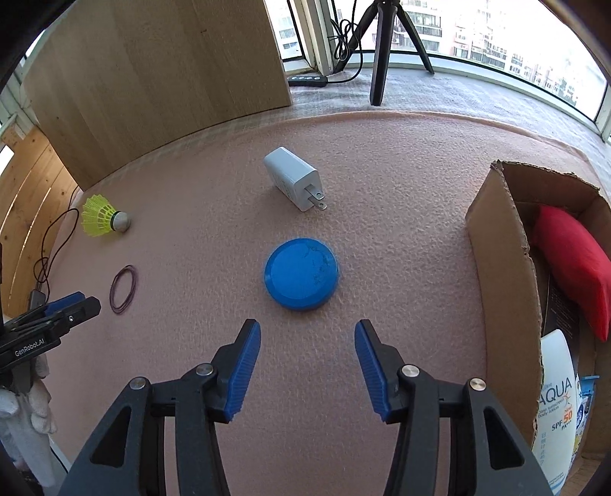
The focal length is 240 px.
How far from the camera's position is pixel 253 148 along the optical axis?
0.24 m

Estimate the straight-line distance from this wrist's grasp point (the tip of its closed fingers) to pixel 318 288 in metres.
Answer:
0.03

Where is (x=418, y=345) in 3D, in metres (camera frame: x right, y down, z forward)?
(0.071, 0.051, 0.131)

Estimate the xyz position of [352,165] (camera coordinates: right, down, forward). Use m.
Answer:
(0.042, -0.090, 0.198)

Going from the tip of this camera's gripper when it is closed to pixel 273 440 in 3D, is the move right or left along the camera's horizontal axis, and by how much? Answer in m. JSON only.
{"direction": "left", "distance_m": 0.023}

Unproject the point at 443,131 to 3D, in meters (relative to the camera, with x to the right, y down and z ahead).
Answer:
(0.152, -0.149, 0.199)

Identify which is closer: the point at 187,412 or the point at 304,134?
the point at 187,412

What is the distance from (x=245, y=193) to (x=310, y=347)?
14.9 centimetres

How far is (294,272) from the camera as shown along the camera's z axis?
154 millimetres

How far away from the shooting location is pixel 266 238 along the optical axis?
0.18 metres

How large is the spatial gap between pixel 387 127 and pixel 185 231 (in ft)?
0.78

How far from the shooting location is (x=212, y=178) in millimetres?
231

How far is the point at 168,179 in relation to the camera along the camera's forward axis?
10.09 inches

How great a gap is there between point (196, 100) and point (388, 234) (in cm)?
31.6

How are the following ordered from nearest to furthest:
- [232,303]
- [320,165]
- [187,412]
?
[187,412], [232,303], [320,165]

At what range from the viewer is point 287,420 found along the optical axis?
0.420 feet

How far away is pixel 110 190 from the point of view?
30.7 centimetres

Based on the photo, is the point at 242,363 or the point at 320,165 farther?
the point at 320,165

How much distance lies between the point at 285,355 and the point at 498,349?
138mm

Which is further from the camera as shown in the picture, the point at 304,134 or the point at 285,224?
the point at 304,134

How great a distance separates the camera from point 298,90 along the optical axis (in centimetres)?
28.7

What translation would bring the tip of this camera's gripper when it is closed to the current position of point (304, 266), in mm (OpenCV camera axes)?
(-3, -35, 25)

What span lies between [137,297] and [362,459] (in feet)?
0.79

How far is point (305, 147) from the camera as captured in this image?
8.65 inches

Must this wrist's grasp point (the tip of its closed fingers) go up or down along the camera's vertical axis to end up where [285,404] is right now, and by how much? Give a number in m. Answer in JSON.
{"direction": "down", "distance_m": 0.053}

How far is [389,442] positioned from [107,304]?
305 millimetres

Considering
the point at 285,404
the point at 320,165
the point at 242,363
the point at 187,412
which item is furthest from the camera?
the point at 320,165
